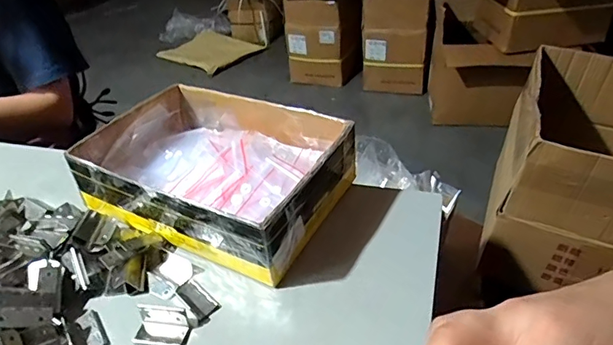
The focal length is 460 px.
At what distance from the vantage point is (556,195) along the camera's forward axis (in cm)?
57.0

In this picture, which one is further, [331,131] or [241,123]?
[241,123]

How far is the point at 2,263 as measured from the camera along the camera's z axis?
0.426 m

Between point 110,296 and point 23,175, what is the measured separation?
25.6 cm

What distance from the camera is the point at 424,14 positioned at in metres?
2.037

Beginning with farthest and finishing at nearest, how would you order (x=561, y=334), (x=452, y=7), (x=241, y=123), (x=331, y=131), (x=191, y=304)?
(x=452, y=7) > (x=241, y=123) > (x=331, y=131) > (x=191, y=304) > (x=561, y=334)

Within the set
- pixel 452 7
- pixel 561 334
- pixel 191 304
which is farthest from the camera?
pixel 452 7

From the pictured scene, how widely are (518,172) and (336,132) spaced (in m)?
0.254

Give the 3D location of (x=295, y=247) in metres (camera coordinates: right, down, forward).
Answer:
(-0.010, 0.068, 0.421)

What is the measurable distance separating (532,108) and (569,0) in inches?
49.02

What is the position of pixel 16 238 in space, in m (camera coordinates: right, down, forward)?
(-0.271, 0.062, 0.434)

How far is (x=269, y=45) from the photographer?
2.813 m

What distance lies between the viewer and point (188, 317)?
386mm

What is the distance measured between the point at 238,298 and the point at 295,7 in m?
1.945

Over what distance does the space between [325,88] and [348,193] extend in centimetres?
197.3

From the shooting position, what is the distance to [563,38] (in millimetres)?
1751

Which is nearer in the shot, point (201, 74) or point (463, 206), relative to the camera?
point (463, 206)

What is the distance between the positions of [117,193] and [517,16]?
5.102 ft

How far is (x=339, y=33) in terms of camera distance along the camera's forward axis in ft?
7.183

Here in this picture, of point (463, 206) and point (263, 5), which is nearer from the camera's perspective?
point (463, 206)

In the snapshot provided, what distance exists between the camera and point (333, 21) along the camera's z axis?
2.138 m

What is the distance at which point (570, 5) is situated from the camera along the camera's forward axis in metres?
1.586

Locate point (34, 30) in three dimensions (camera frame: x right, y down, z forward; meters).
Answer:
(-0.465, -0.243, 0.793)
